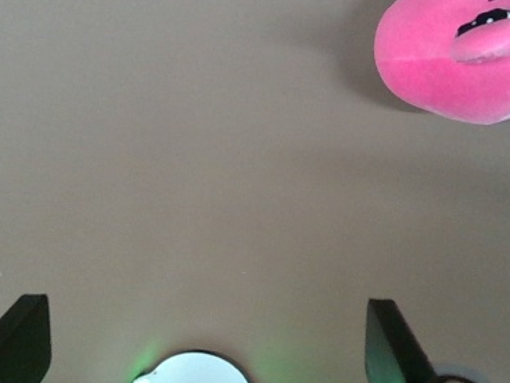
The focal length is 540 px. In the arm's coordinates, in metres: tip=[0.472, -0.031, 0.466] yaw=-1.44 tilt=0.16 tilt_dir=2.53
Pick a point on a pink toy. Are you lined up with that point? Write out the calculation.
Pink toy: pixel (482, 39)
Going straight down, the gripper lands at: (277, 102)
Offset right in the image: about 0.158 m
Offset up in the image: about 0.074 m
Image right, in the arm's axes = (cos(yaw), sin(yaw)) = (cos(-1.44), sin(-1.44)) = (0.130, -0.991)
Image up, in the arm's axes = (-sin(yaw), cos(yaw)) = (0.991, 0.130)
Move = offset right * image right + offset up * image up = 0.158 * (0.130, -0.991) + 0.074 * (0.991, 0.130) = (0.094, -0.147) m
Target = tip + move = (0.472, -0.031) + (0.094, -0.147) = (0.566, -0.178) m
Distance to move = sqrt(0.094^2 + (-0.147)^2) = 0.174 m
Lined up (within 0.02 m)? 0.174 >= 0.02, so no
